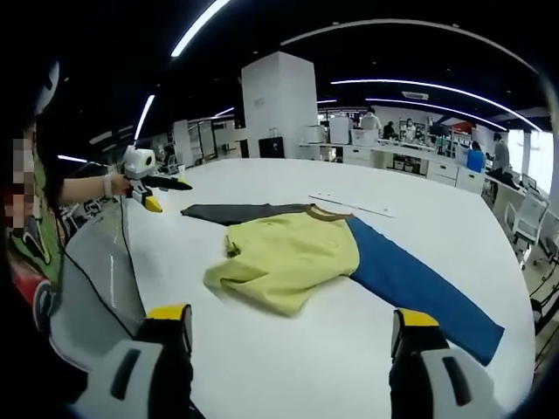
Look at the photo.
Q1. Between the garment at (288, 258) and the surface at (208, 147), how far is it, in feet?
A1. 20.6 feet.

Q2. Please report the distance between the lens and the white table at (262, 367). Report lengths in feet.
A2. 0.5 feet.

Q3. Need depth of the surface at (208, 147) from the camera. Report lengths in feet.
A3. 17.7 feet.

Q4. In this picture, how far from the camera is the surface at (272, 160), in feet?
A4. 4.6 feet.

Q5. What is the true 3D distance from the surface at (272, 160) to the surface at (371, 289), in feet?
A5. 4.4 feet.

